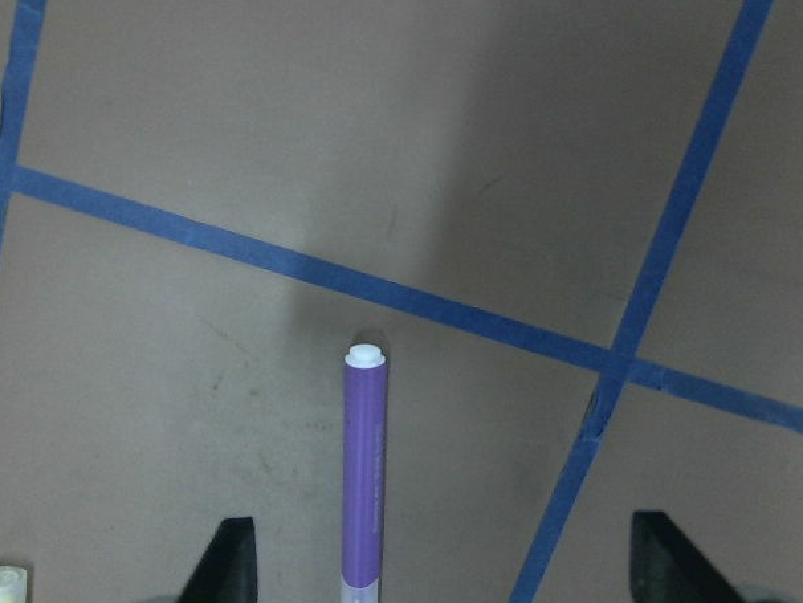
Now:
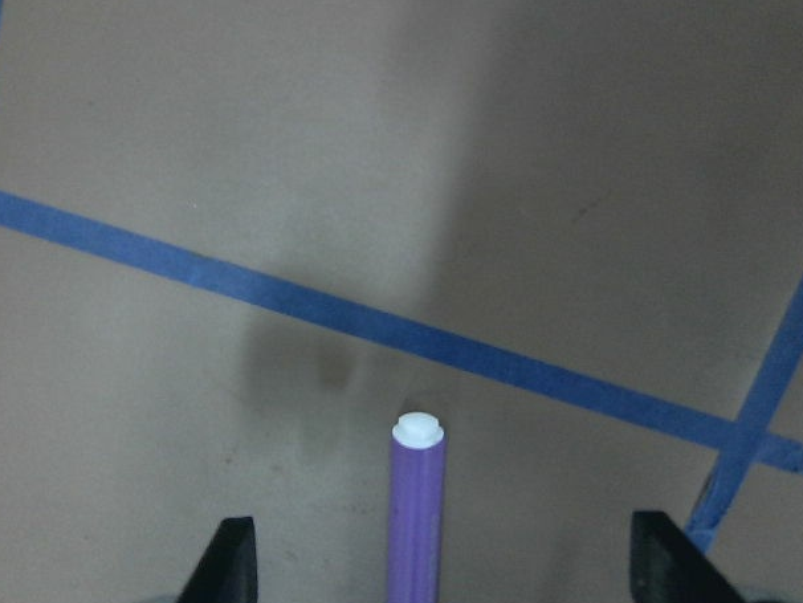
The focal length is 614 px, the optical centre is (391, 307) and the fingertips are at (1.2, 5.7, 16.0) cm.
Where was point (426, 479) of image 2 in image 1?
[371, 397]
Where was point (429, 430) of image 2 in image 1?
[373, 355]
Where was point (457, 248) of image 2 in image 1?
[392, 214]
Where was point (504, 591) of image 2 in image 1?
[436, 492]
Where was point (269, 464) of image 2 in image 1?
[248, 390]
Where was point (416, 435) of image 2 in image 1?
[363, 359]
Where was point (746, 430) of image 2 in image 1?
[619, 356]
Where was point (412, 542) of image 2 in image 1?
[362, 452]
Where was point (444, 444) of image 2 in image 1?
[386, 370]
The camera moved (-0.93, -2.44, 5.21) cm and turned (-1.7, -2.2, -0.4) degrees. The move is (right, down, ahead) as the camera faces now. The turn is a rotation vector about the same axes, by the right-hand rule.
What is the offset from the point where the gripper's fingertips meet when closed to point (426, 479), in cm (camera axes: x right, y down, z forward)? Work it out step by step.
Match in image 1: (371, 397)
Lens distortion: small
With the camera's turn undone = (371, 397) rotated by (1.7, 2.2, 0.4) degrees = (394, 378)
Shift in y = 378 - 479 = -101 px
Pixels from centre = 378 - 307 = 71 px
Depth = (focal length * move down - pixels from centre * move ahead) / shift = (614 * (-2.44) - 71 * 5.21) / (-101) = (-1498.16 - 369.91) / (-101) = -1868.07 / (-101) = 18.5 cm
Right of the camera = (x - centre x) * depth / focal length = (426 - 391) * 18.5 / 614 = 1.1 cm
Down from the camera = (y - centre y) * depth / focal length = (479 - 307) * 18.5 / 614 = 5.2 cm
Offset = (right, down, depth) - fingertips = (1.1, 5.2, 18.5) - (1.2, 5.7, 16.0) = (-0.1, -0.5, 2.5) cm
Between the fingers? no
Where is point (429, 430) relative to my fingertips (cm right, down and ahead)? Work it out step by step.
Match in image 1: (373, 355)
Lens distortion: small
With the camera's turn undone = (373, 355) rotated by (1.7, 2.2, 0.4) degrees = (396, 337)
Shift in y = 337 - 430 = -93 px
Pixels from centre = 337 - 307 = 30 px
Depth = (focal length * move down - pixels from centre * move ahead) / shift = (614 * (-2.44) - 30 * 5.21) / (-93) = (-1498.16 - 156.3) / (-93) = -1654.46 / (-93) = 17.8 cm
Right of the camera = (x - centre x) * depth / focal length = (429 - 391) * 17.8 / 614 = 1.1 cm
Down from the camera = (y - centre y) * depth / focal length = (430 - 307) * 17.8 / 614 = 3.6 cm
Offset = (right, down, depth) - fingertips = (1.1, 3.6, 17.8) - (1.2, 5.7, 16.0) = (-0.1, -2.1, 1.8) cm
Between the fingers? no
